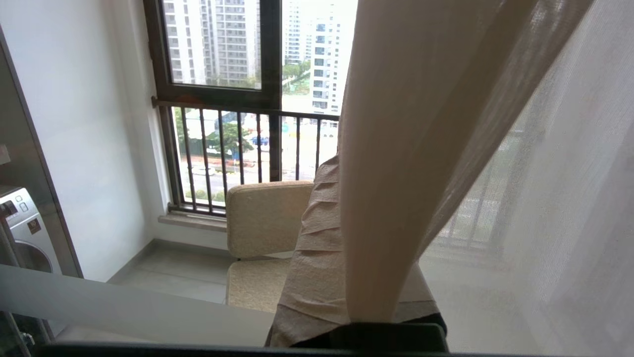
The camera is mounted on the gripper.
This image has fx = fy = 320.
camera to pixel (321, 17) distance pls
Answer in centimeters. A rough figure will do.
That's 156 centimeters.

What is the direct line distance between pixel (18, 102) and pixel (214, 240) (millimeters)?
Best guess: 1164 millimeters.

